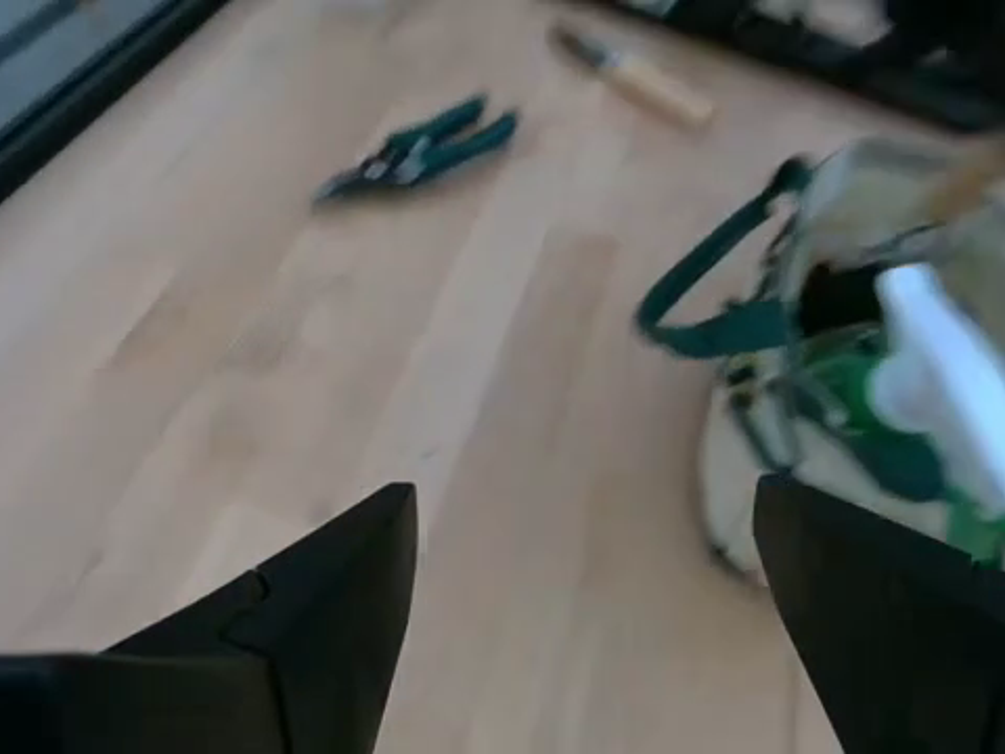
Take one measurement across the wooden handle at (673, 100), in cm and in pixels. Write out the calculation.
True size: about 9.3 cm
Edges: (613, 65), (706, 120)
Size in the image = sqrt((706 - 613)^2 + (120 - 65)^2) = 108 px
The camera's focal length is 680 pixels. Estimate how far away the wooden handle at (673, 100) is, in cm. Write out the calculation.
Depth = focal length * true size / size in the image = 680 * 9.3 / 108 = 58.6 cm
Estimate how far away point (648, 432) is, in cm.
39.0
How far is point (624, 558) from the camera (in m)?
0.347
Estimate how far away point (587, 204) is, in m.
0.484
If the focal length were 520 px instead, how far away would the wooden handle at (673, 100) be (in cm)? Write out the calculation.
Depth = focal length * true size / size in the image = 520 * 9.3 / 108 = 44.8 cm
